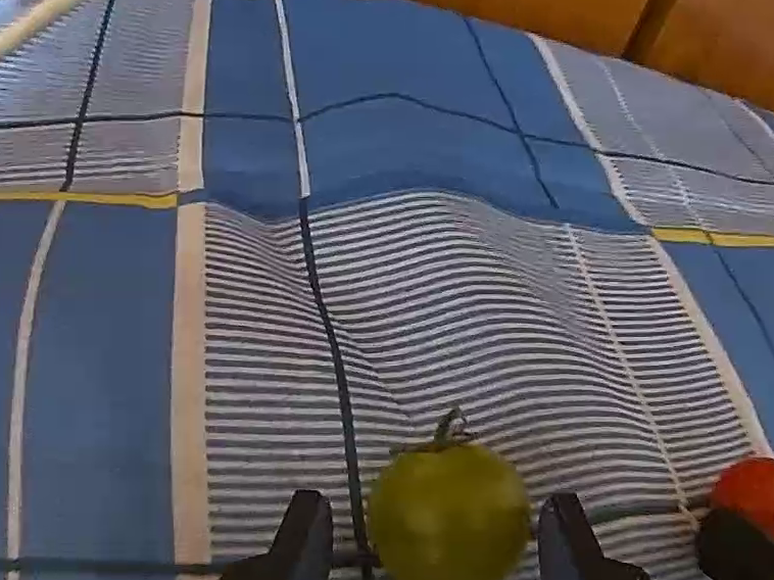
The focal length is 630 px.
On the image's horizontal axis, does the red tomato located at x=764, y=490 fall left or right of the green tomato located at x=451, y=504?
right
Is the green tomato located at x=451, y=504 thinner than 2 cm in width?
no
